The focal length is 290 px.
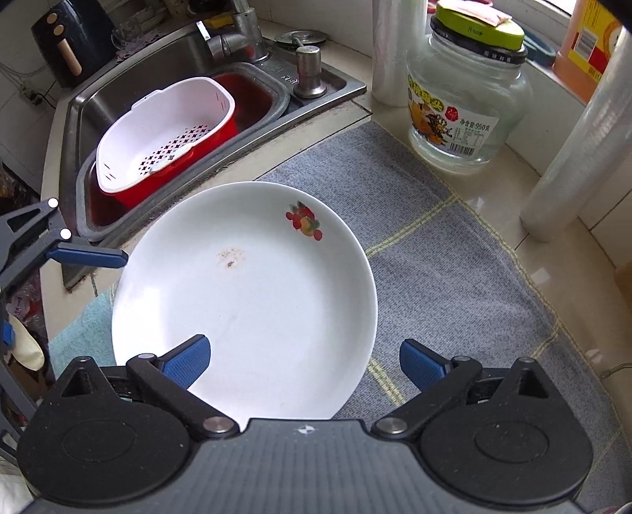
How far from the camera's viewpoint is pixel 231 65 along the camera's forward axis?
383mm

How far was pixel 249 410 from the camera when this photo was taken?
6.27 inches

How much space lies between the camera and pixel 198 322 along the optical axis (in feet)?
0.624

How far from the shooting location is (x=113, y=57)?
555 mm

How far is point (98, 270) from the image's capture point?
0.855 ft

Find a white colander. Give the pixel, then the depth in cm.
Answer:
[166,134], 41.2 cm

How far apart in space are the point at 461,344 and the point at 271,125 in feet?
0.902

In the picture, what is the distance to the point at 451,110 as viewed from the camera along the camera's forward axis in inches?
7.19

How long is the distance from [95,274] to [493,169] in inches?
17.07

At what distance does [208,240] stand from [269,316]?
76mm

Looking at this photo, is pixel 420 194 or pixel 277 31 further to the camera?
pixel 277 31

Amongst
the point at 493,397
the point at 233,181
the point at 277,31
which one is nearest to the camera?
the point at 493,397

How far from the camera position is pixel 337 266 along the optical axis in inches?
7.57

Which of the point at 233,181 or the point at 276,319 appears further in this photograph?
the point at 233,181

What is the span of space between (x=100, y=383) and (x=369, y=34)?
464 mm

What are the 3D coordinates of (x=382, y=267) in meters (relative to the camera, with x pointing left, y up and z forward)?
(-0.058, 0.003, 0.217)

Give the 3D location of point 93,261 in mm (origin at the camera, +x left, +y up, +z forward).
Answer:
(139, 7, 156)

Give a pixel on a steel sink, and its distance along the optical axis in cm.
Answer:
(118, 99), 54.1 cm

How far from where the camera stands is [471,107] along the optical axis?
0.170 meters
